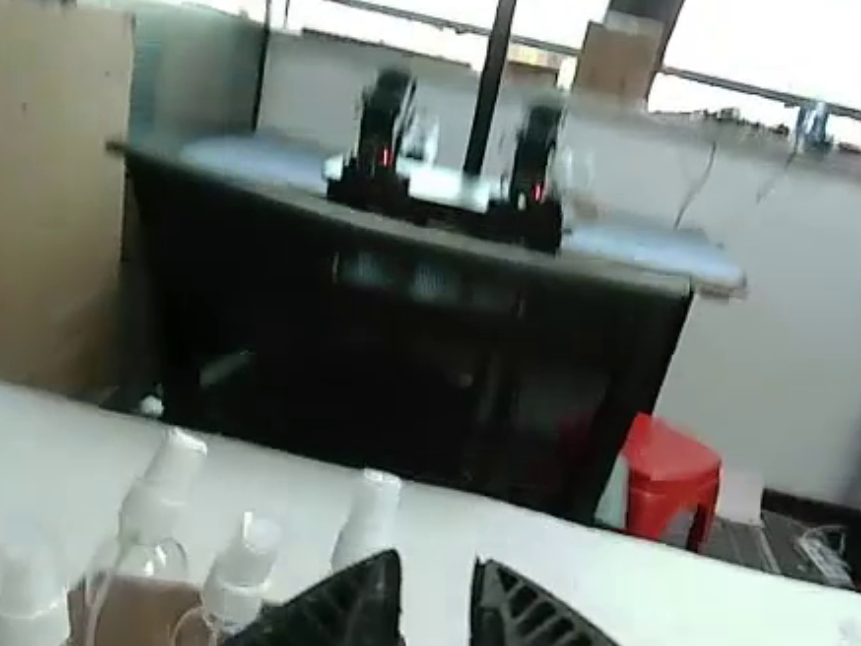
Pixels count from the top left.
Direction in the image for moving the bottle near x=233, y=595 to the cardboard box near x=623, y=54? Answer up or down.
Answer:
up
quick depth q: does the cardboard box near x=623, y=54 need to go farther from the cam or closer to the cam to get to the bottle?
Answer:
closer
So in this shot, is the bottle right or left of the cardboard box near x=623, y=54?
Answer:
left
